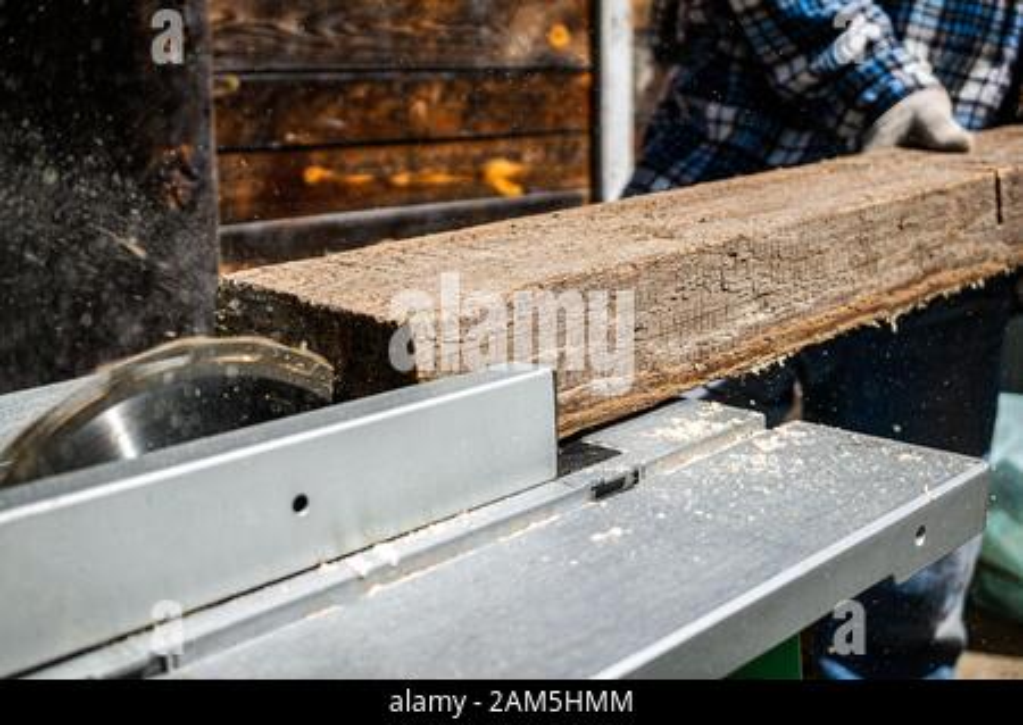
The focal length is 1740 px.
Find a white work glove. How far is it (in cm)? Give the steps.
Position in the image: (921, 123)
Edges: (867, 132), (969, 132)
Apparent size = 969 - 867 = 102 px
Actual size ≈ 13.0 cm
Distance from the camera = focal length × actual size / apparent size = 1740 × 13.0 / 102 = 221.8 cm
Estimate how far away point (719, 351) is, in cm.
171.9
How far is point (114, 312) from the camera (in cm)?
229.9
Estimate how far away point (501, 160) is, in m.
2.907
